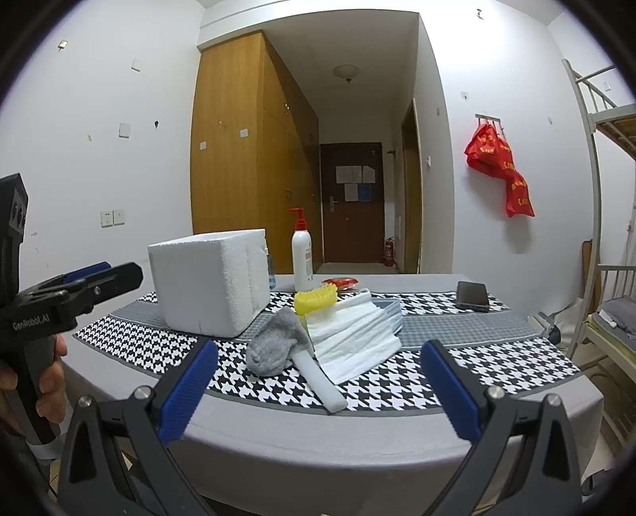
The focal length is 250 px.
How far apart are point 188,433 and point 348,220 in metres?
3.999

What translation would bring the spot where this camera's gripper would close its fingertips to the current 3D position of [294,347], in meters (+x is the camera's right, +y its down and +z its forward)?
(-0.033, 0.066, 0.182)

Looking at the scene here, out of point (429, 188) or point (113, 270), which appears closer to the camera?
point (113, 270)

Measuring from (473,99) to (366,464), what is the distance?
1824mm

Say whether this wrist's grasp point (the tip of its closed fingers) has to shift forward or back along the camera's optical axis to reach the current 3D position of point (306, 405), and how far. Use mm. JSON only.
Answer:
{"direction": "forward", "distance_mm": 100}

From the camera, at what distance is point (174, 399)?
65 millimetres

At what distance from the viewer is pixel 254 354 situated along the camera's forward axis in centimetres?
27.0

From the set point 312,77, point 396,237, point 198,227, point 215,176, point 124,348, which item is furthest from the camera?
point 396,237

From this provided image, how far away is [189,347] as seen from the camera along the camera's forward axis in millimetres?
339

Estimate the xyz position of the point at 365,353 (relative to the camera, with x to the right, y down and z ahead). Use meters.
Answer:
(0.061, 0.110, 0.304)

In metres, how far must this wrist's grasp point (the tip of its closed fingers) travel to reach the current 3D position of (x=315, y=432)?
0.132

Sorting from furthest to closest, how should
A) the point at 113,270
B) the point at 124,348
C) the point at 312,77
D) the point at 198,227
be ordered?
the point at 312,77 → the point at 198,227 → the point at 124,348 → the point at 113,270

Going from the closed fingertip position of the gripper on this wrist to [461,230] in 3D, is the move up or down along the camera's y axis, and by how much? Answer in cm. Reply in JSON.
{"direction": "up", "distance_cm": 27.8}

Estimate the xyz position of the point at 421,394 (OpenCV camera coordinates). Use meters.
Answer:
(0.114, 0.138, 0.228)

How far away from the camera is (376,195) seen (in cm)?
381.0

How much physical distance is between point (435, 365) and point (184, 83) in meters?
2.212

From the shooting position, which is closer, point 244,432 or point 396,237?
point 244,432

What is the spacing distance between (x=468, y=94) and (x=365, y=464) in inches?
72.19

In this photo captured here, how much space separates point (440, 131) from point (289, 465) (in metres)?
1.830

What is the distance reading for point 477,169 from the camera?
114.5 centimetres

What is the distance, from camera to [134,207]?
111.5 cm

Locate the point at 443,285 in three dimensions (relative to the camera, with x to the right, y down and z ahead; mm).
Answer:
(324, 41, 575)

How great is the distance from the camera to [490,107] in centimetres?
102.3

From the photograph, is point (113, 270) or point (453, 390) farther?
point (113, 270)

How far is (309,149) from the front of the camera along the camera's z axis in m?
3.078

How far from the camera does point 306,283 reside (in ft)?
1.885

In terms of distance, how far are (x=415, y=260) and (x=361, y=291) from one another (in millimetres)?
2516
